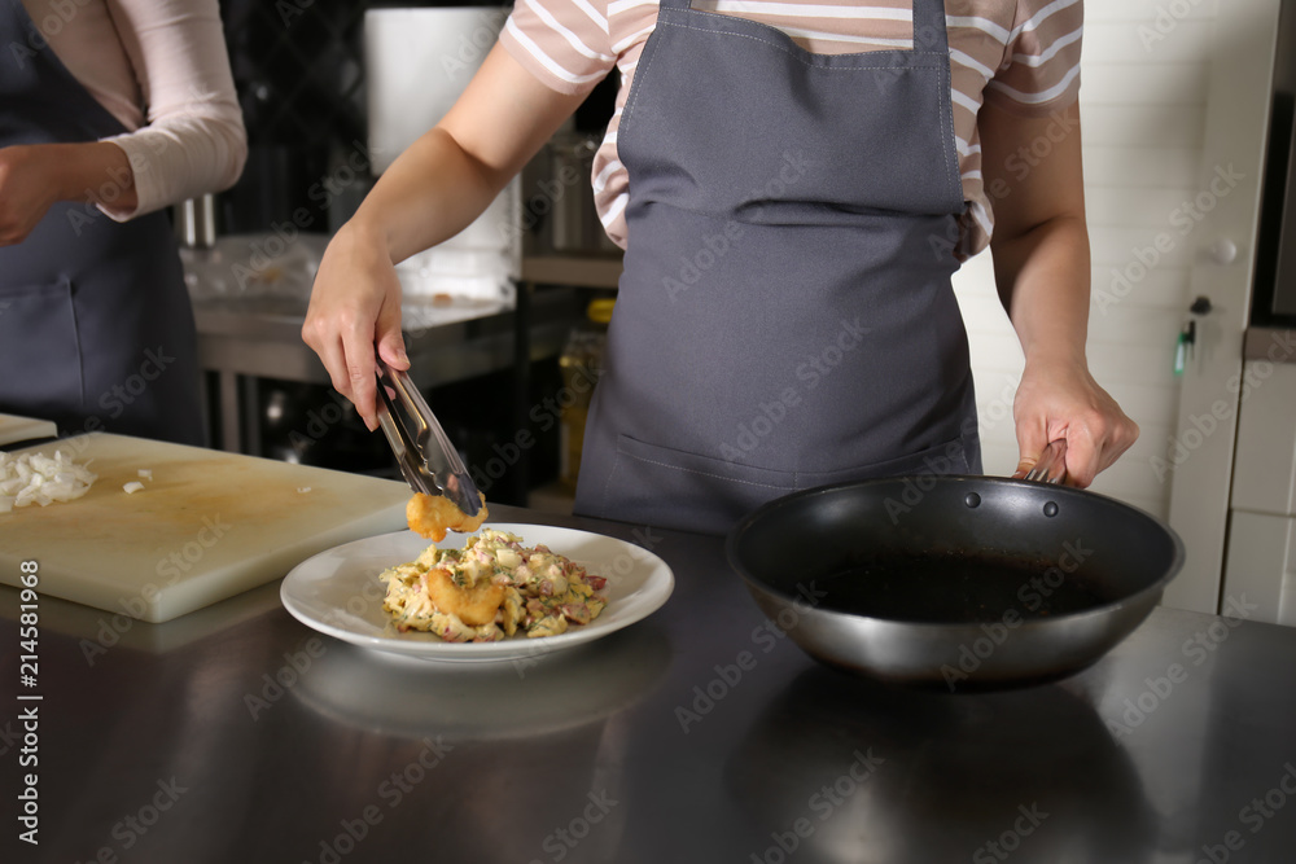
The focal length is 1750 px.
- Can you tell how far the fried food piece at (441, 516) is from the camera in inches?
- approx. 46.7 inches
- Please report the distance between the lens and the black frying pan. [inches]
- approx. 43.7 inches
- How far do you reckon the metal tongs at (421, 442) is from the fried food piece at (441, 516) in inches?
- approx. 2.0 inches
